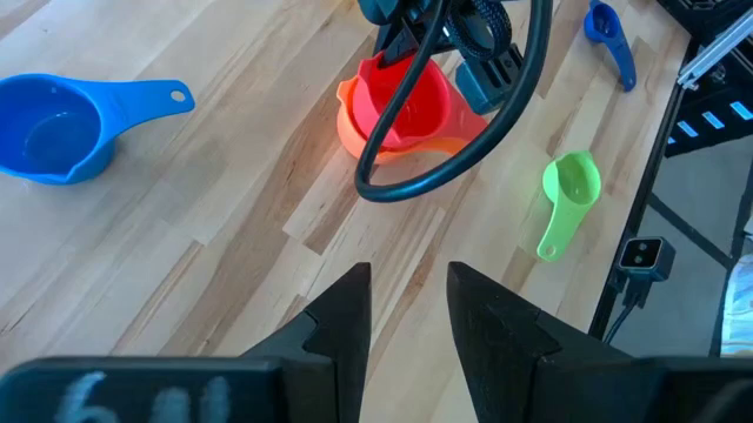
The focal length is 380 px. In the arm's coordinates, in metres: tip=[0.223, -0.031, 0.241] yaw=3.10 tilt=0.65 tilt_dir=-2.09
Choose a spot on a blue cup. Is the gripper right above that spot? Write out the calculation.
Blue cup: pixel (66, 115)
Where the gripper would land: (296, 294)
Error right in the picture ≈ -0.192 m
Error up in the picture ≈ 0.139 m
Picture right, in the arm's axes = (cos(yaw), sin(yaw)) = (cos(3.10), sin(3.10)) = (-0.999, 0.042)
Picture up, in the arm's axes = (-sin(yaw), cos(yaw)) = (-0.042, -0.999)
Move = error right * picture right + error up * picture up = -0.192 * (-0.999, 0.042) + 0.139 * (-0.042, -0.999) = (0.186, -0.147) m
Goal = tip + move = (0.223, -0.031) + (0.186, -0.147) = (0.409, -0.178) m
Distance to move = sqrt(0.186^2 + (-0.147)^2) = 0.237 m
Lined up (within 0.02 m)? 0.237 >= 0.02, so no
